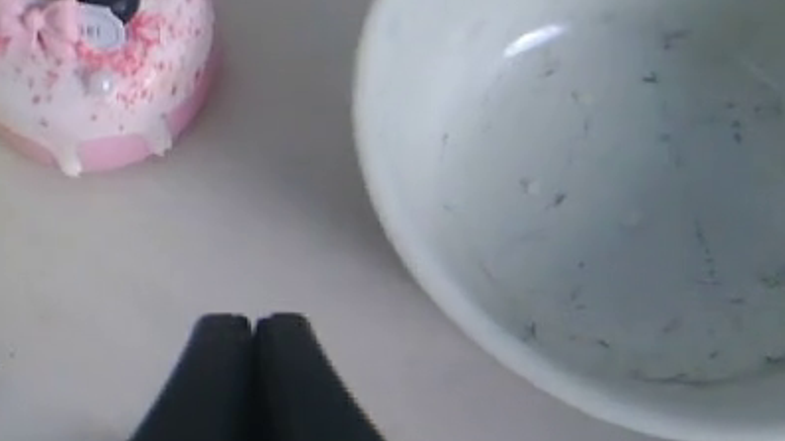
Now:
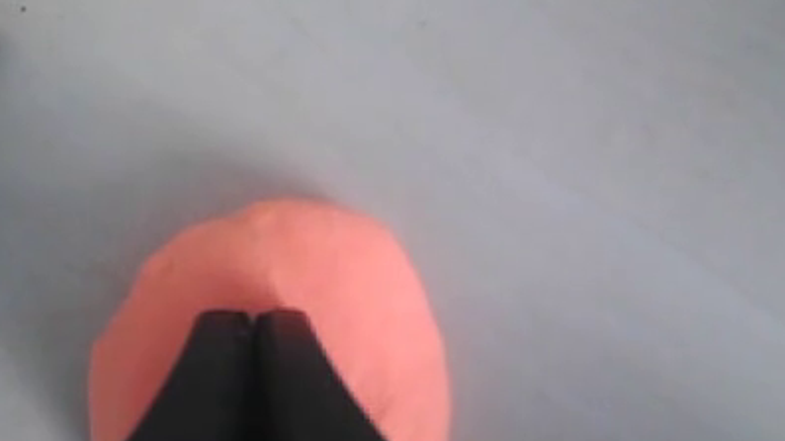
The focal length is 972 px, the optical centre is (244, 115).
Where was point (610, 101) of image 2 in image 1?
[379, 410]
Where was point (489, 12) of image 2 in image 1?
hidden
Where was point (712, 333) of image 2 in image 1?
out of view
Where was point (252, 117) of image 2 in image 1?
hidden
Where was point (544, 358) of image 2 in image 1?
out of view
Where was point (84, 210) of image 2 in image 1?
out of view
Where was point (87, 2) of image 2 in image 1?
[55, 349]
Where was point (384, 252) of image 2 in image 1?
out of view
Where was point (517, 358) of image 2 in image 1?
out of view
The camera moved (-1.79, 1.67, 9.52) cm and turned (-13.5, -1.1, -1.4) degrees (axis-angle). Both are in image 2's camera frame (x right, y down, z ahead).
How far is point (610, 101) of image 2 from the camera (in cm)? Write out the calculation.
Match in image 1: (379, 410)
Lens distortion: small
With the camera's turn undone = (379, 410) rotated by (13.5, 1.1, 1.4) degrees = (388, 176)
Parallax in x = 388 - 610 = -222 px
Pixels from centre = 388 - 244 = 144 px
Depth = (focal length × move right - pixels from centre × move ahead) / parallax = (972 × (-1.79) - 144 × 9.52) / (-222) = (-1739.88 - 1370.88) / (-222) = -3110.76 / (-222) = 14.0 cm
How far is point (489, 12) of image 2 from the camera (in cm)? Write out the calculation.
Match in image 1: hidden, so can't triangulate
Depth ≈ 14.6 cm
